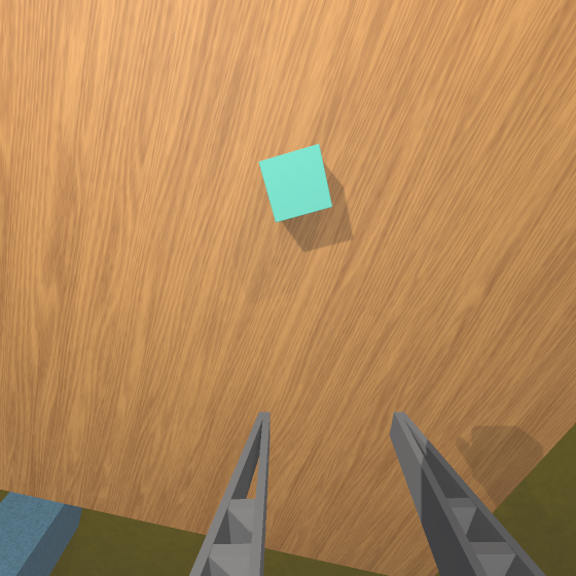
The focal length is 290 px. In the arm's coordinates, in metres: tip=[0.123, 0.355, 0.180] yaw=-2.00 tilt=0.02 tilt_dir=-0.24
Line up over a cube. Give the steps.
Cube: at (296, 183)
Going straight down, the gripper lands at: (299, 253)
Error right in the picture: about -0.006 m
Error up in the picture: about 0.060 m
Picture right, in the arm's axes = (cos(yaw), sin(yaw)) = (cos(-2.00), sin(-2.00)) = (-0.416, -0.909)
Picture up, in the arm's axes = (-sin(yaw), cos(yaw)) = (0.909, -0.416)
Move = error right * picture right + error up * picture up = -0.006 * (-0.416, -0.909) + 0.060 * (0.909, -0.416) = (0.057, -0.020) m
New position = tip + move = (0.123, 0.355) + (0.057, -0.020) = (0.180, 0.335) m
Distance to move = sqrt(0.057^2 + (-0.020)^2) = 0.060 m
Lined up before moving (within 0.02 m)? 0.060 >= 0.02, so no
